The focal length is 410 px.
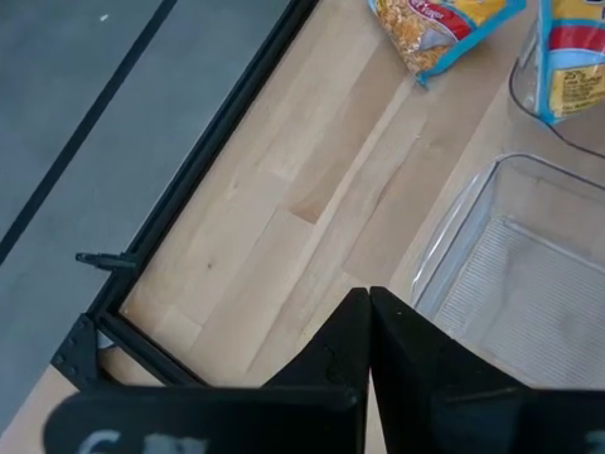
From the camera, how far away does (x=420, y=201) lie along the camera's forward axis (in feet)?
1.293

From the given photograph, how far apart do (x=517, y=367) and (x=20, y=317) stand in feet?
5.409

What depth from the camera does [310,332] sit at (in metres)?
0.391

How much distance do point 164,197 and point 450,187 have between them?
0.988ft

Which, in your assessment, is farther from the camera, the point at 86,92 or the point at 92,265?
the point at 86,92

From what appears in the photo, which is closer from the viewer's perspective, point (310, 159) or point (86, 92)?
point (310, 159)

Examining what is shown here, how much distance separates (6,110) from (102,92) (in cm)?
47.3

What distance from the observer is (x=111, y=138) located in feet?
5.176

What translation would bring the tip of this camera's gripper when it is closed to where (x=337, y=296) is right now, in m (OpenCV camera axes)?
(0.017, 0.047, 0.284)

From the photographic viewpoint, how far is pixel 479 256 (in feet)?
1.194

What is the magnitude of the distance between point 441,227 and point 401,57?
0.645 ft

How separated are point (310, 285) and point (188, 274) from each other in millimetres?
136

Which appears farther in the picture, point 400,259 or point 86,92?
point 86,92

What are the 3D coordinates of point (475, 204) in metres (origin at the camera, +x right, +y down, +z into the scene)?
(0.165, -0.021, 0.378)

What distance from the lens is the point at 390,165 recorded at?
0.412 m

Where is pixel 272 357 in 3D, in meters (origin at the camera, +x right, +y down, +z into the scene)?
(-0.028, 0.126, 0.395)

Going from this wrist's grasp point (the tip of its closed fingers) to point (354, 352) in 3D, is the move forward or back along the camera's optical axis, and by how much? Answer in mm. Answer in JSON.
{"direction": "back", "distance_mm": 40}

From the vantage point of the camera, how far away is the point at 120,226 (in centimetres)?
145.8

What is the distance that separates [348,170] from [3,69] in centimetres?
205.9

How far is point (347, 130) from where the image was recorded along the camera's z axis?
1.430 feet

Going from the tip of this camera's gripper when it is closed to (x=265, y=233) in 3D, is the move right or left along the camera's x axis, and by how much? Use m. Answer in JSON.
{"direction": "left", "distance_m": 0.055}

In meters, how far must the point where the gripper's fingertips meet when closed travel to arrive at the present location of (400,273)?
0.284

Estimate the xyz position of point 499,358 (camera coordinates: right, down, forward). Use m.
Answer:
(0.170, 0.113, 0.338)

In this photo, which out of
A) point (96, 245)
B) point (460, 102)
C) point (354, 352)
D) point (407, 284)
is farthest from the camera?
point (96, 245)

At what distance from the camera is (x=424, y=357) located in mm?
66

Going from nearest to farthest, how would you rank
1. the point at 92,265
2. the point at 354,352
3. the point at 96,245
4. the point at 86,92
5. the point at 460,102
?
the point at 354,352, the point at 460,102, the point at 92,265, the point at 96,245, the point at 86,92

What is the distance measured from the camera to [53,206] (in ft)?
5.156
